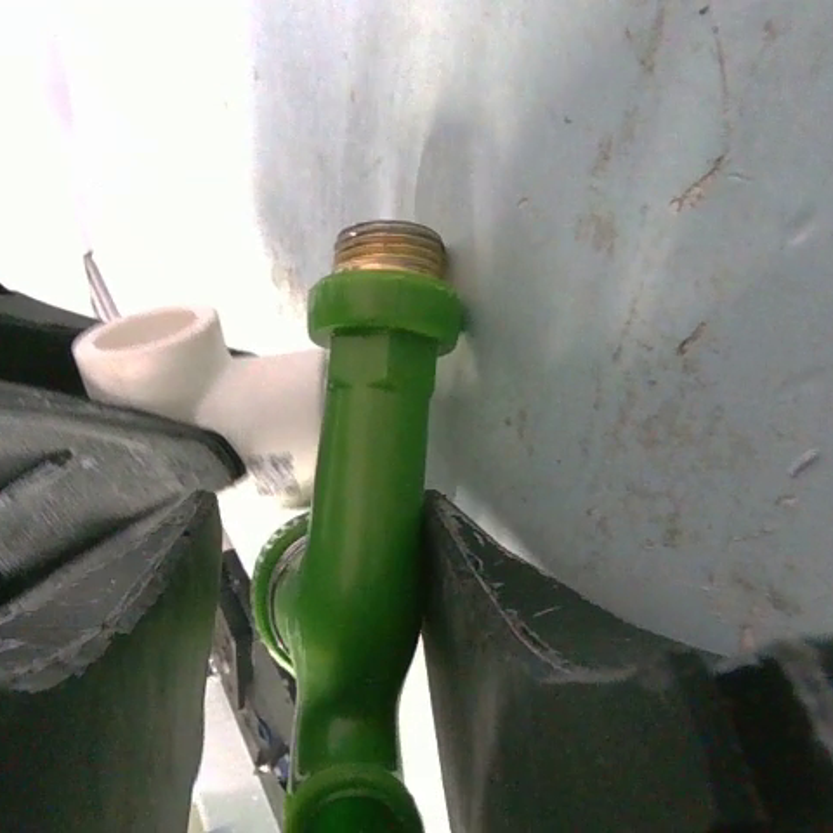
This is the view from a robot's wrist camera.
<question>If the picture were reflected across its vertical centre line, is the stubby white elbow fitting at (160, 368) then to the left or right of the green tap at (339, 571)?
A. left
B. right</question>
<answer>B.</answer>
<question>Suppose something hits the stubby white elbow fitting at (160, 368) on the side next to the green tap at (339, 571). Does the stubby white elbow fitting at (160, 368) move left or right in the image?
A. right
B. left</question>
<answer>B.</answer>
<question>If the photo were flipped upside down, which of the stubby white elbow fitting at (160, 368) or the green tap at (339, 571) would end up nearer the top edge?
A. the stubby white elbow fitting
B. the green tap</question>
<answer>B.</answer>
